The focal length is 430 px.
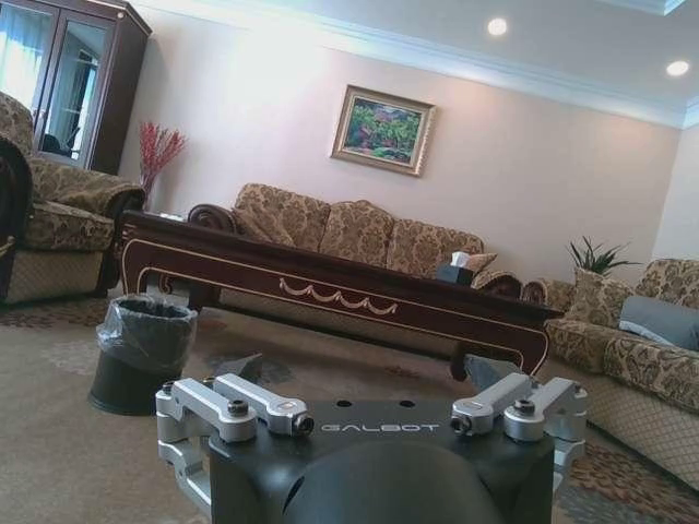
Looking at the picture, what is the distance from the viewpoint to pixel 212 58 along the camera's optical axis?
373.6 centimetres

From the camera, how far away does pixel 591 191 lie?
378.5 cm

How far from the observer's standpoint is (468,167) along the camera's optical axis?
377.5 cm

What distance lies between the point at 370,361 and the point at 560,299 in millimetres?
1185

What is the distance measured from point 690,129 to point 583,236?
1.293 m

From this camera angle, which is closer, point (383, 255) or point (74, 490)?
point (74, 490)

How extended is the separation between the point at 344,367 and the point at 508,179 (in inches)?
101.06

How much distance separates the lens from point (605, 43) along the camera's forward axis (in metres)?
3.189

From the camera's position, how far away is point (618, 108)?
3.772 m

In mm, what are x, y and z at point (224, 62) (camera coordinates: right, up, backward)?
(-1057, 1785, -3738)

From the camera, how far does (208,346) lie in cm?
190.8

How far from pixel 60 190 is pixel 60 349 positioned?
1175 mm

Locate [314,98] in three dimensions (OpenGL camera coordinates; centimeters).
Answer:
(-26.8, 146.6, -375.2)

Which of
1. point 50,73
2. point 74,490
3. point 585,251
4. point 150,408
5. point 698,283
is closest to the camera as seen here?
point 74,490

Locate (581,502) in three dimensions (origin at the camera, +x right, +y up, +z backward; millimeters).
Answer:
(659, -662, -1176)

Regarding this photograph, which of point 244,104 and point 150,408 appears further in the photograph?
point 244,104

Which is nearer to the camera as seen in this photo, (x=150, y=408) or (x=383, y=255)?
(x=150, y=408)

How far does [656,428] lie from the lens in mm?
1553

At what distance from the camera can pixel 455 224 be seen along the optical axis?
378.5cm

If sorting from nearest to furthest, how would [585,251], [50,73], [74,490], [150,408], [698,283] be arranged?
[74,490] < [150,408] < [698,283] < [50,73] < [585,251]

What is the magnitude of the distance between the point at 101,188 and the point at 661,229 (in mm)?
4383

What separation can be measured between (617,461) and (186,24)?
431.2 cm

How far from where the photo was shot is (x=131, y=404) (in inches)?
42.95
